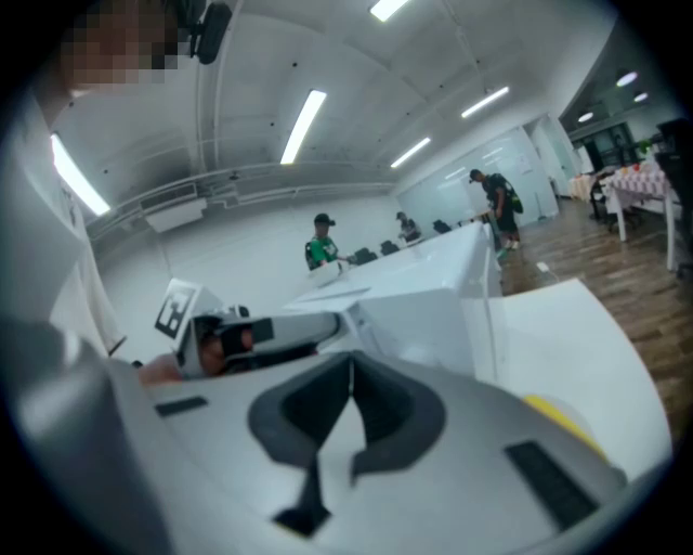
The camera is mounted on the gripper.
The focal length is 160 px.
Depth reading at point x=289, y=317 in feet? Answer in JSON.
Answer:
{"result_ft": 0.4}
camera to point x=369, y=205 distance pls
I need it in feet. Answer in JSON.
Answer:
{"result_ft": 15.8}
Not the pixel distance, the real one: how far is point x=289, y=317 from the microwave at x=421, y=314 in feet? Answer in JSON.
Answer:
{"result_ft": 0.4}
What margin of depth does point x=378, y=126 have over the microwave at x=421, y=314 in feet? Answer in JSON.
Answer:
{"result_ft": 10.3}
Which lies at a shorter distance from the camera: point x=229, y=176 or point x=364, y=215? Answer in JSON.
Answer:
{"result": "point x=229, y=176"}
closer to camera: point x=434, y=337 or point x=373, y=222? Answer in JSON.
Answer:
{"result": "point x=434, y=337"}
